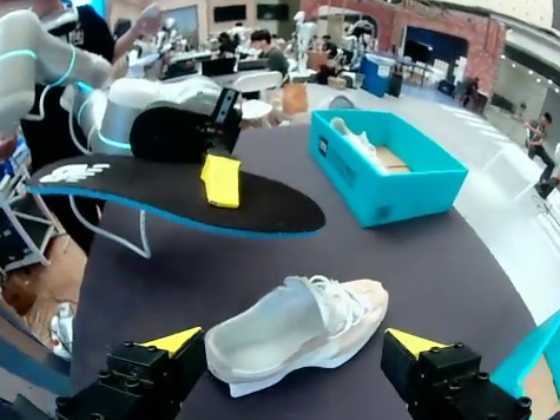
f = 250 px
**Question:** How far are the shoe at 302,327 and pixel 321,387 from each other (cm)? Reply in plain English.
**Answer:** The shoe at 302,327 and pixel 321,387 are 10.1 centimetres apart.

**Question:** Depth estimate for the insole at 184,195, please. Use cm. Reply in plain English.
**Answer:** The insole at 184,195 appears at a camera distance of 15.5 centimetres.

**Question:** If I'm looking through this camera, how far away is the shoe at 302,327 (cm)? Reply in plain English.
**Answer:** Measured from the camera, the shoe at 302,327 is 30.2 centimetres away.

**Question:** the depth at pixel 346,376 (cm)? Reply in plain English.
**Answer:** The depth of pixel 346,376 is 29.4 centimetres.

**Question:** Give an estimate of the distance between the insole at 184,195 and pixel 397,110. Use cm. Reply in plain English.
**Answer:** The real-world distance between the insole at 184,195 and pixel 397,110 is approximately 466.4 centimetres.

